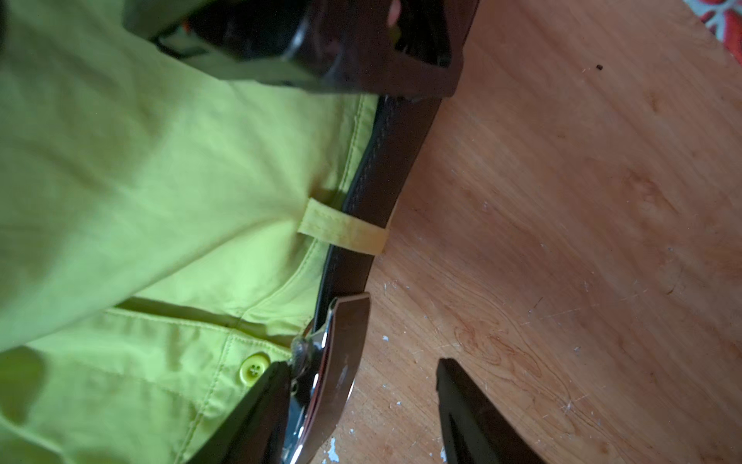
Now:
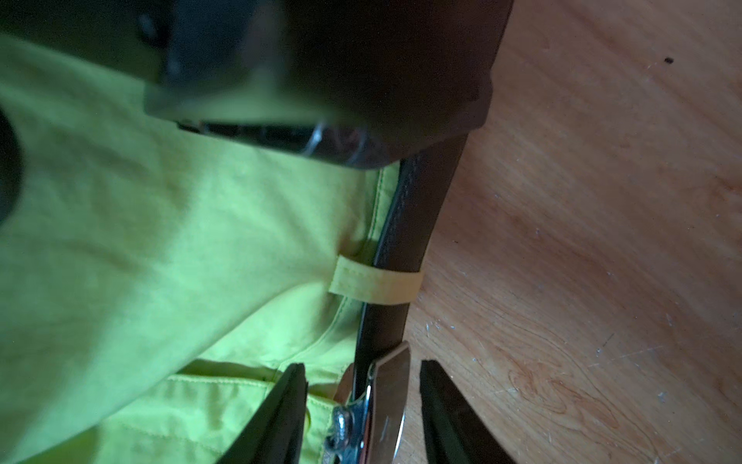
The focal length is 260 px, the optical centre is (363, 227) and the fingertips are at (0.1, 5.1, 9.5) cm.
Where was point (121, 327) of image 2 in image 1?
[80, 244]
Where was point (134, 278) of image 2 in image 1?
[97, 196]
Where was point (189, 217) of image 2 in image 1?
[160, 145]
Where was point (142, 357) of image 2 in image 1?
[102, 274]
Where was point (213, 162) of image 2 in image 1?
[190, 95]
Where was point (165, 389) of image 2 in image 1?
[123, 325]
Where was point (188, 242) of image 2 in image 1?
[157, 169]
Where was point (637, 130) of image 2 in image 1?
[571, 124]
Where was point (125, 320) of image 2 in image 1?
[85, 237]
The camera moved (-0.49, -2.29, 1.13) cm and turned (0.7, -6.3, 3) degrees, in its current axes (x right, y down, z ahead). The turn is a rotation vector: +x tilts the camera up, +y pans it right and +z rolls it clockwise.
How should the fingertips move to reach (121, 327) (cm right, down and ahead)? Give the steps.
Match in image 1: (80, 244)
Lens distortion: small, but non-square pixels can throw off triangulation
Depth by eye ≈ 10.2 cm
Right of the camera ≈ -9.5 cm
Down from the camera ≈ 3.7 cm
Offset = (right, down, depth) - fingertips = (-9.5, 3.7, 10.2) - (0.1, 5.1, 9.5) = (-9.6, -1.4, 0.7) cm
Between the fingers? no
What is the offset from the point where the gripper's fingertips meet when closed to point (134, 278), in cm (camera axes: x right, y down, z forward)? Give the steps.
Match in image 1: (97, 196)
Lens distortion: small, but non-square pixels can throw off triangulation
Depth by eye ≈ 9.8 cm
Right of the camera = (x - centre x) × depth / focal length = (134 - 363) × 9.8 / 260 = -8.6 cm
Down from the camera = (y - centre y) × depth / focal length = (278 - 227) × 9.8 / 260 = 1.9 cm
Offset = (right, down, depth) - fingertips = (-8.6, 1.9, 9.8) - (0.1, 5.1, 9.5) = (-8.7, -3.2, 0.3) cm
Between the fingers? no
